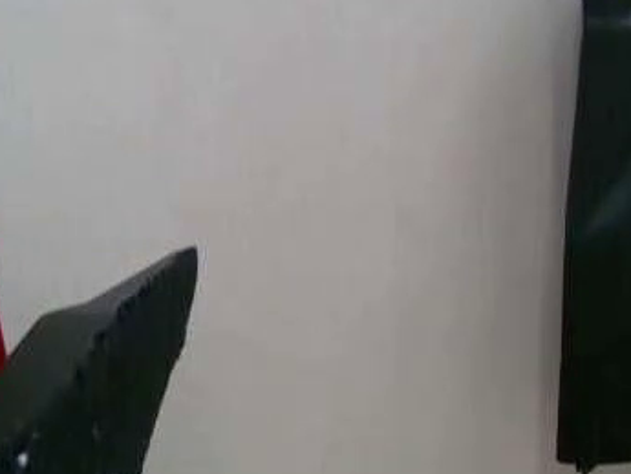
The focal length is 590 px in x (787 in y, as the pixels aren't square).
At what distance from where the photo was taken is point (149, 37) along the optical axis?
1.534 feet

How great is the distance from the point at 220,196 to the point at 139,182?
64 millimetres

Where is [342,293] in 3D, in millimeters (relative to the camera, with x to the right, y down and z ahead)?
(25, 36, 499)

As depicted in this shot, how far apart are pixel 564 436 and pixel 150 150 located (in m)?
0.368

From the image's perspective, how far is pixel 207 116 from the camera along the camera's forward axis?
0.477 meters

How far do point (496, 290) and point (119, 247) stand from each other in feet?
1.034

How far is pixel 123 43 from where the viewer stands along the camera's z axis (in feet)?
1.543

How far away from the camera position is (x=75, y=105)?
48.4 cm

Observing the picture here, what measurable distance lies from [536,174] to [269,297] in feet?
0.765

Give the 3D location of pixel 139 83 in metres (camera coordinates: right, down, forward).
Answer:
(-0.133, -0.088, 0.476)

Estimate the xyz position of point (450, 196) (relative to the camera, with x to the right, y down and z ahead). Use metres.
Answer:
(0.111, -0.024, 0.472)

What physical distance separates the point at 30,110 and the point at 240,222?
0.173 metres

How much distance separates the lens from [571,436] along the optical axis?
17.28 inches

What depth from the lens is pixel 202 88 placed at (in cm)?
47.2

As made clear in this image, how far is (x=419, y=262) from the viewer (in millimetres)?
486

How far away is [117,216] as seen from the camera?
1.648 feet

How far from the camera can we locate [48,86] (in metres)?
0.483

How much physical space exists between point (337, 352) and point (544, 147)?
0.215 metres
